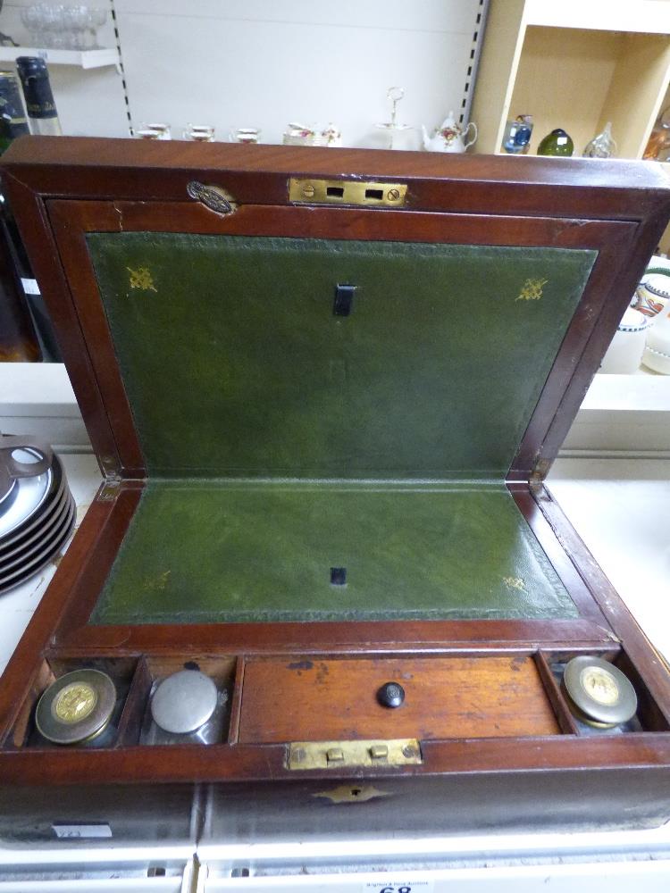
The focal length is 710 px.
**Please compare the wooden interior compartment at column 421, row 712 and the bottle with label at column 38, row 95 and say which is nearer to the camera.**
the wooden interior compartment

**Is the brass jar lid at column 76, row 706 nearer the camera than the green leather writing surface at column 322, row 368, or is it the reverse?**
the brass jar lid

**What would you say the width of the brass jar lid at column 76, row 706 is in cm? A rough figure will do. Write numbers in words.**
five centimetres

